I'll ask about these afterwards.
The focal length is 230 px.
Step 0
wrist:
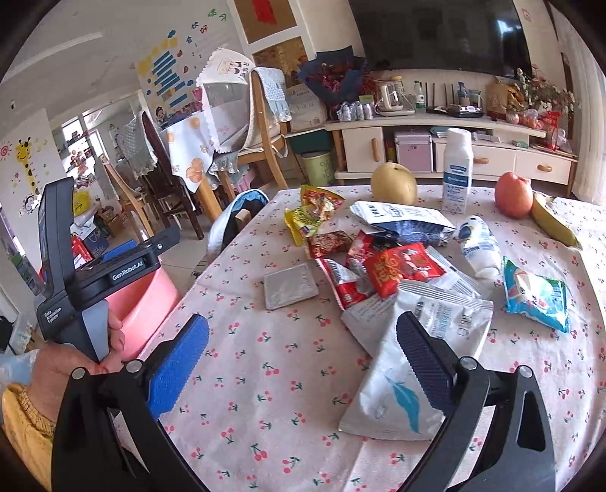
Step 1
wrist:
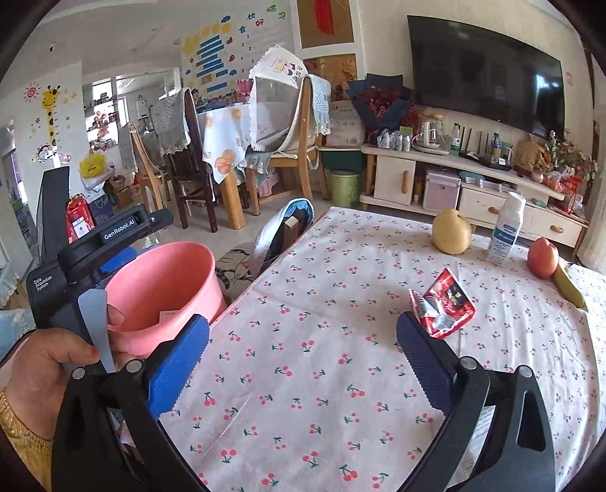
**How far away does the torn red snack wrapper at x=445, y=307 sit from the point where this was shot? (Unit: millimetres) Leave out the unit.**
258

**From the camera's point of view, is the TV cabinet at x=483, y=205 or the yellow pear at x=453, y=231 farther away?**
TV cabinet

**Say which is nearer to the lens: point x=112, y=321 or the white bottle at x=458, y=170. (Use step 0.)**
point x=112, y=321

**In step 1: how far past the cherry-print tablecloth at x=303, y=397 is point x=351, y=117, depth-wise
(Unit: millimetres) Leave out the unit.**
1151

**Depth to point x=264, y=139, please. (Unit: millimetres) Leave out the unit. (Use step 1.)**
1215

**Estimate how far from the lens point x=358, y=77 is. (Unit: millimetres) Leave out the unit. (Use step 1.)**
1256

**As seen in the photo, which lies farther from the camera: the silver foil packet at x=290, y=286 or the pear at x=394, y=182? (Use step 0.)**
pear

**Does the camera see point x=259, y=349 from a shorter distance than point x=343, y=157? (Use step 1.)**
Yes.

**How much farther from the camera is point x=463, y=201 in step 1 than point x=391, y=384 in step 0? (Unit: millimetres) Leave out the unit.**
978

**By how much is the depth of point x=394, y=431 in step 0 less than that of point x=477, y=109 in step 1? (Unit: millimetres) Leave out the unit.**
858

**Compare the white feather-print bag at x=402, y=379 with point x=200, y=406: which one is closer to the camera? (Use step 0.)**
white feather-print bag at x=402, y=379

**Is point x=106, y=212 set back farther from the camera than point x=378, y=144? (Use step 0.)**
Yes.

